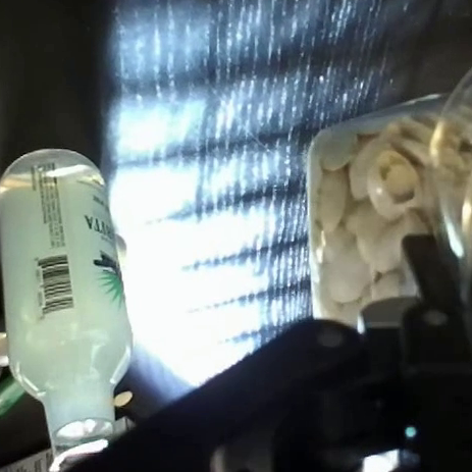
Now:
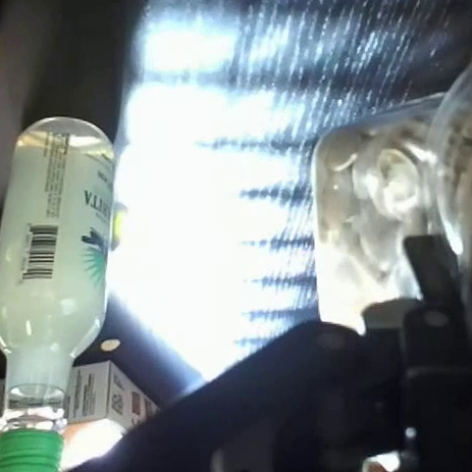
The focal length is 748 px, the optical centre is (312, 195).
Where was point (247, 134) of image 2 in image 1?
[233, 131]
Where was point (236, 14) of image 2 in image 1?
[206, 2]
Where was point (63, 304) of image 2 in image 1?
[90, 333]
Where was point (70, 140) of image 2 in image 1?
[57, 170]
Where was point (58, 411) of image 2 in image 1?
hidden
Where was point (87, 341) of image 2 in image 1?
[122, 368]
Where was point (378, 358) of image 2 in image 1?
on the gripper
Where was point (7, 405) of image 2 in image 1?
[56, 448]
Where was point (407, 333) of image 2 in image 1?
on the gripper
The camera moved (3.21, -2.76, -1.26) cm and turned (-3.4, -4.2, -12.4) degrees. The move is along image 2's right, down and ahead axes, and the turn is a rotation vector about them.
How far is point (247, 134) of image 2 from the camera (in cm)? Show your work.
In image 1: (233, 131)
Lens distortion: small
With the camera's turn undone = (233, 131) rotated by (3.4, 4.2, 12.4) degrees = (308, 77)
Shift in x = 308 − 247 = 61 px
Pixels from centre = 308 − 312 = -4 px
Depth = (focal length × move right − pixels from centre × move ahead) / shift = (748 × 3.21 − (-4) × (-1.26)) / 61 = (2401.08 − 5.04) / 61 = 2396.04 / 61 = 39.3 cm
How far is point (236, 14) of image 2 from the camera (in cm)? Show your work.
In image 1: (206, 2)
Lens distortion: small
With the camera's turn undone = (206, 2) rotated by (3.4, 4.2, 12.4) degrees = (309, -57)
Shift in x = 309 − 236 = 73 px
Pixels from centre = 309 − 312 = -3 px
Depth = (focal length × move right − pixels from centre × move ahead) / shift = (748 × 3.21 − (-3) × (-1.26)) / 73 = (2401.08 − 3.78) / 73 = 2397.3 / 73 = 32.8 cm
